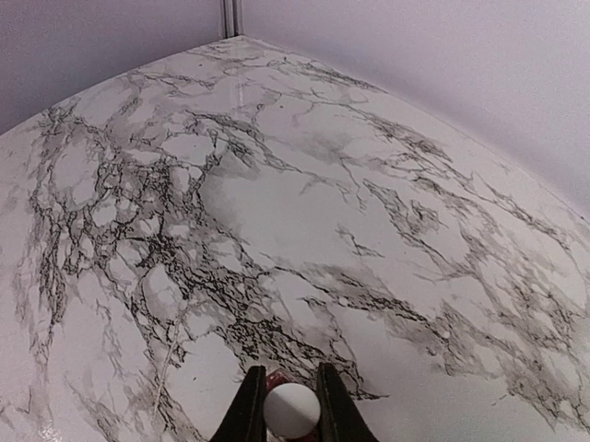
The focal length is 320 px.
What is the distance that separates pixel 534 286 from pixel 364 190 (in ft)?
0.506

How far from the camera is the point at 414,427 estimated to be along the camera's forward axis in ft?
0.423

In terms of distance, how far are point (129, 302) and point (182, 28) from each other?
1.712 feet

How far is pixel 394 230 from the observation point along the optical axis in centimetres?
21.5

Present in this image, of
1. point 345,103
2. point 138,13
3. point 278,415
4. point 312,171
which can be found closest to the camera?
point 278,415

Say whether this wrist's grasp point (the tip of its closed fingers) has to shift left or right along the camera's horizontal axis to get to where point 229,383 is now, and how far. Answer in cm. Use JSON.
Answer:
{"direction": "left", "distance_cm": 3.1}

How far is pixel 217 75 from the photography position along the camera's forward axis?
1.256 ft

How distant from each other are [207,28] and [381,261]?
0.558 metres

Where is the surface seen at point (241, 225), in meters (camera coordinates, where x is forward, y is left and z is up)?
(0.216, 0.031, -0.005)

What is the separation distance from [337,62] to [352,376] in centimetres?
41.6

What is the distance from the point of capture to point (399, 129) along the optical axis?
11.99 inches

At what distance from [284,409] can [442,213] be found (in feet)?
0.682

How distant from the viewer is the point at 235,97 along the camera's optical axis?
1.115 feet

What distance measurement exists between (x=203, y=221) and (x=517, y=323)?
0.228 m

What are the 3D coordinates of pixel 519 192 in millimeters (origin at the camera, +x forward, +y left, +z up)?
(249, -224, 25)

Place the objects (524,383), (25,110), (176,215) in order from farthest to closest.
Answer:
1. (25,110)
2. (176,215)
3. (524,383)

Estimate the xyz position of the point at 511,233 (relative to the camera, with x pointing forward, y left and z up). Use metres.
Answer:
(0.215, -0.183, -0.012)

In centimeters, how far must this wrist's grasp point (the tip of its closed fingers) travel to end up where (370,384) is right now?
7.6

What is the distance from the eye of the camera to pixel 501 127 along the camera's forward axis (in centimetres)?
29.5

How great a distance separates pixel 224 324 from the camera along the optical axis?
168 mm

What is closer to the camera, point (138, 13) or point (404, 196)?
point (404, 196)

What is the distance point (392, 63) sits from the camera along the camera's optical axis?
0.367 meters

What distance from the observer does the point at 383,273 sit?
192 millimetres

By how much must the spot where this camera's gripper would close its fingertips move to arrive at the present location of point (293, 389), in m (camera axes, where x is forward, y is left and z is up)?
(-0.017, -0.001, 0.006)

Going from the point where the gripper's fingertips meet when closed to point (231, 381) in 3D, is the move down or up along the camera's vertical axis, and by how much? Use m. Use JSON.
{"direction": "down", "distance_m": 0.032}

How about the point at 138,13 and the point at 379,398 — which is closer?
the point at 379,398

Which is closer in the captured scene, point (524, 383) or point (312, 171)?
point (524, 383)
